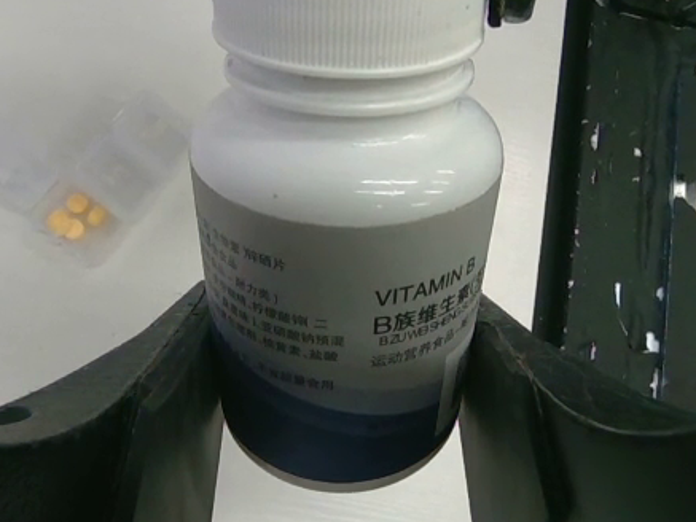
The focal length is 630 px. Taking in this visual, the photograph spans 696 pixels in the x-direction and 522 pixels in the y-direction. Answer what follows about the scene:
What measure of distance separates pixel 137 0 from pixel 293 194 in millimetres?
306

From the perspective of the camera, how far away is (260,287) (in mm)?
94

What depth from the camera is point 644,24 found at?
38.3 centimetres

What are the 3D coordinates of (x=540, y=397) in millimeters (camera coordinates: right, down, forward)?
(25, 18, 82)

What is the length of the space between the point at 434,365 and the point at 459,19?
5.5 centimetres

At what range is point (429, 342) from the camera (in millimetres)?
101

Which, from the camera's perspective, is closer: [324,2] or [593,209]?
[324,2]

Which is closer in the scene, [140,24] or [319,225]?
[319,225]

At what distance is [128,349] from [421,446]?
55 mm

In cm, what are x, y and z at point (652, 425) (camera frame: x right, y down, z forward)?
(3.2, 1.7, 6.6)

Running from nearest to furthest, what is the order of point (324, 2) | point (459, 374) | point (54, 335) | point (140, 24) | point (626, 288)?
point (324, 2) < point (459, 374) < point (54, 335) < point (140, 24) < point (626, 288)

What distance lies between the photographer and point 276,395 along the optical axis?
10.6cm

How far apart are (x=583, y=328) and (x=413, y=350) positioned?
28.2cm

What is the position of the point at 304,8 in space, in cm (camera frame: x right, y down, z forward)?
(-0.5, -3.0, 7.3)

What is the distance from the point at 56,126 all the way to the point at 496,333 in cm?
28.8

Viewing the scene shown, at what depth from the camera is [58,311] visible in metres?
0.31

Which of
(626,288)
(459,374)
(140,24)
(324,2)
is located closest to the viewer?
(324,2)

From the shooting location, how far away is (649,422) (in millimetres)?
68

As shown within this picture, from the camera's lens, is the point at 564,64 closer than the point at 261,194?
No

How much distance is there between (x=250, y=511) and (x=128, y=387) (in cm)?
25.0

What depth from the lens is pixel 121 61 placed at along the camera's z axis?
0.33m

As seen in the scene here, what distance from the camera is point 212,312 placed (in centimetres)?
11.3

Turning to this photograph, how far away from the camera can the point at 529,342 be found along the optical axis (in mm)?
105
